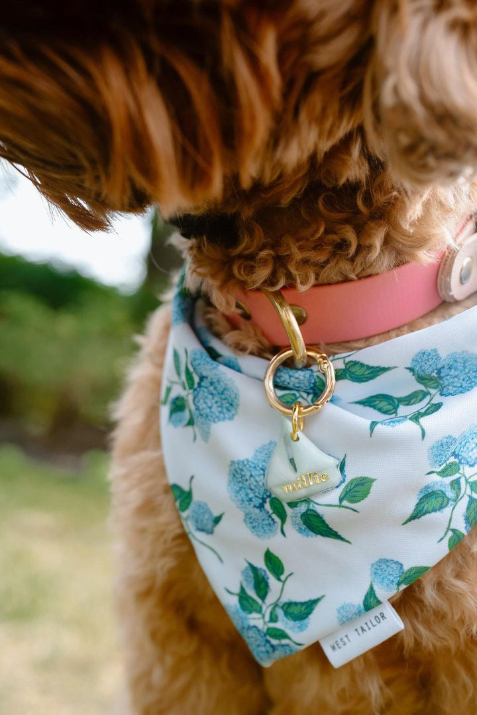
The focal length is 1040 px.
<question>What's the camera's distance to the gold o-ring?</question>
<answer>~415 mm</answer>
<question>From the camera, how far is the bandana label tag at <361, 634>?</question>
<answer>~410 mm</answer>
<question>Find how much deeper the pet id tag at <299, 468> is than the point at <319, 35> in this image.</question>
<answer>~66 mm</answer>
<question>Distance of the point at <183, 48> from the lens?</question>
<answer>~343 mm</answer>
